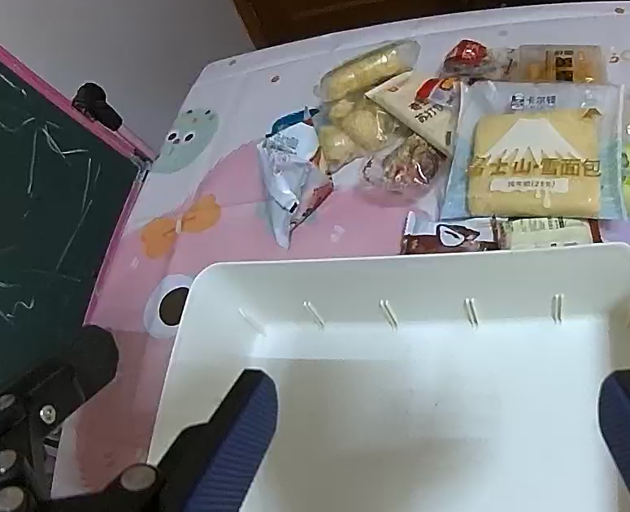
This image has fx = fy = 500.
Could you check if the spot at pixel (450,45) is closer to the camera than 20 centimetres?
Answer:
no
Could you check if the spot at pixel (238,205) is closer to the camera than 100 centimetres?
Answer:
yes
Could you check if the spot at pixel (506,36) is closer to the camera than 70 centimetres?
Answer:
yes
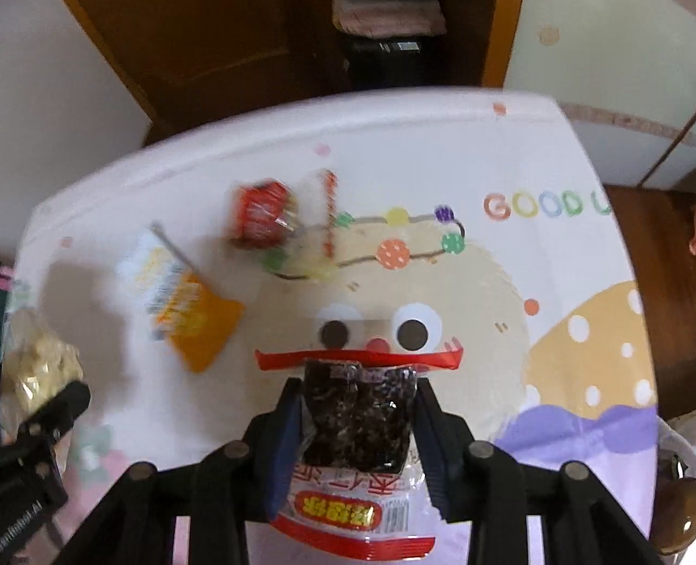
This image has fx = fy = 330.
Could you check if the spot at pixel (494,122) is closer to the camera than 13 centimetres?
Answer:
no
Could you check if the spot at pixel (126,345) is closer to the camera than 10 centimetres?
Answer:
no
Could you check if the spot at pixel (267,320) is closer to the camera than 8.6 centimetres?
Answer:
no
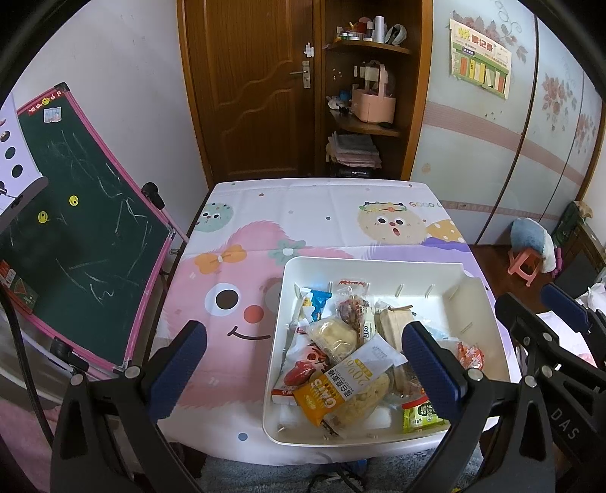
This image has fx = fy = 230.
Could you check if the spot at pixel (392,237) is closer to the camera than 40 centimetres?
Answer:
no
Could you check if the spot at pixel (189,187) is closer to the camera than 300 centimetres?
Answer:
yes
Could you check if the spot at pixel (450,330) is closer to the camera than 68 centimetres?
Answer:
yes
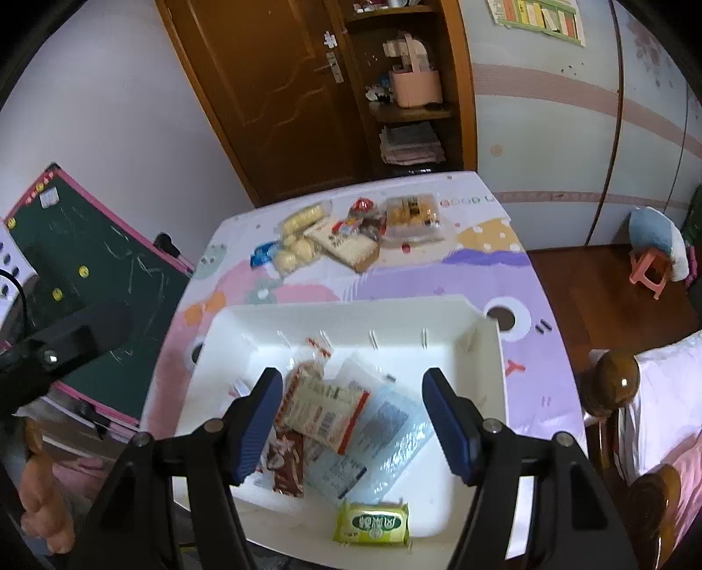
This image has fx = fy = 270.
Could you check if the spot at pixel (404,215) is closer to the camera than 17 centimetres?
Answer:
no
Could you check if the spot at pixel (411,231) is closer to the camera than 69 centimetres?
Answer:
yes
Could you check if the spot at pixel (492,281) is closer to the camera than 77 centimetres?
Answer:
yes
